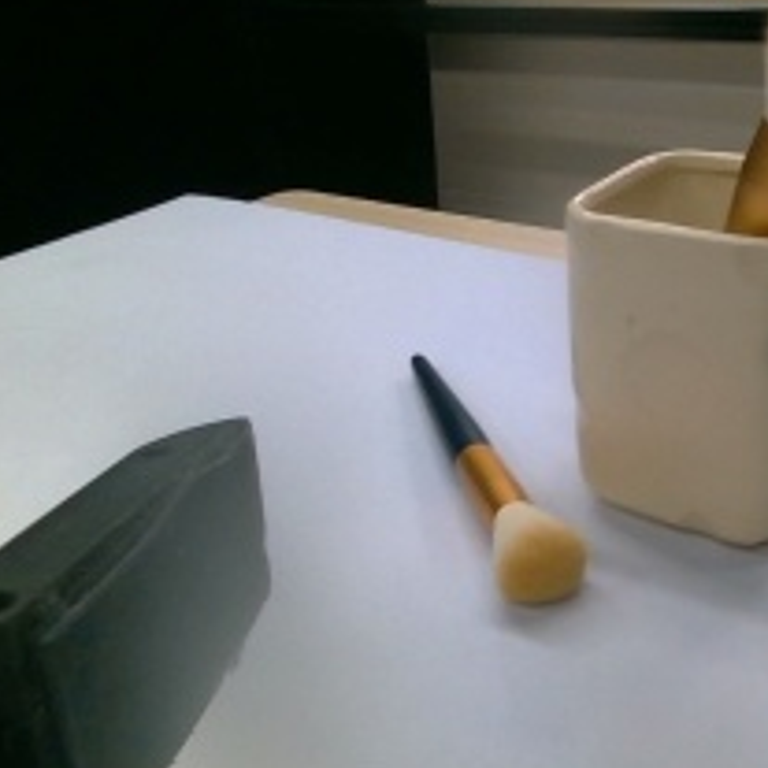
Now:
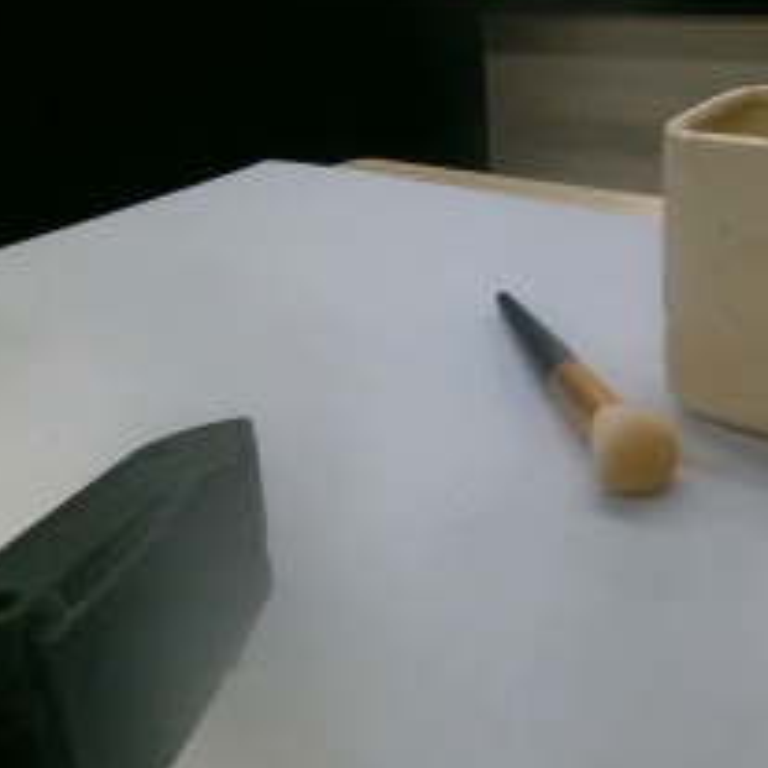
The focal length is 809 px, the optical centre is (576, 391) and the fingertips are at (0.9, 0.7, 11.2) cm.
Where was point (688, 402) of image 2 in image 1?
[602, 491]
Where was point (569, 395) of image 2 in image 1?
[475, 485]
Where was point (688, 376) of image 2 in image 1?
[600, 467]
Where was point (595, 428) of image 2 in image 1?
[497, 531]
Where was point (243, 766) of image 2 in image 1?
out of view
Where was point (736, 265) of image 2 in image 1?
[645, 356]
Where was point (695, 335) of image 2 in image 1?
[605, 427]
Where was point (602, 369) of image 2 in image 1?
[514, 450]
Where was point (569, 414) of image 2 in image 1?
[475, 505]
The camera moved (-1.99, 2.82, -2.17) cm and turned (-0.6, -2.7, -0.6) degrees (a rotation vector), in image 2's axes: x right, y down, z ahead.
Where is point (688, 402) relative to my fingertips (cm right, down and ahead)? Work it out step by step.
In image 1: (602, 491)
Lens distortion: small
Corrected for the turn = (602, 491) rotated by (0.6, 2.7, 0.6) degrees = (639, 483)
Shift in y = 483 - 402 = 81 px
Pixels from centre = 483 - 391 = 92 px
Depth = (focal length * move down - pixels from centre * move ahead) / shift = (809 * 2.82 - 92 * (-2.17)) / 81 = (2281.38 - (-199.64)) / 81 = 2481.02 / 81 = 30.6 cm
Right of the camera = (x - centre x) * depth / focal length = (688 - 576) * 30.6 / 809 = 4.2 cm
Down from the camera = (y - centre y) * depth / focal length = (402 - 391) * 30.6 / 809 = 0.4 cm
Offset = (right, down, depth) - fingertips = (4.2, 0.4, 30.6) - (0.9, 0.7, 11.2) = (3.3, -0.3, 19.4) cm
Would the fingertips close on that exact spot? no
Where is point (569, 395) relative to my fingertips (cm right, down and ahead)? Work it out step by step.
In image 1: (475, 485)
Lens distortion: small
Corrected for the turn = (475, 485) rotated by (0.6, 2.7, 0.6) degrees = (513, 475)
Shift in y = 475 - 395 = 80 px
Pixels from centre = 475 - 391 = 84 px
Depth = (focal length * move down - pixels from centre * move ahead) / shift = (809 * 2.82 - 84 * (-2.17)) / 80 = (2281.38 - (-182.28)) / 80 = 2463.66 / 80 = 30.8 cm
Right of the camera = (x - centre x) * depth / focal length = (569 - 576) * 30.8 / 809 = -0.3 cm
Down from the camera = (y - centre y) * depth / focal length = (395 - 391) * 30.8 / 809 = 0.2 cm
Offset = (right, down, depth) - fingertips = (-0.3, 0.2, 30.8) - (0.9, 0.7, 11.2) = (-1.2, -0.5, 19.6) cm
Would the fingertips close on that exact spot? no
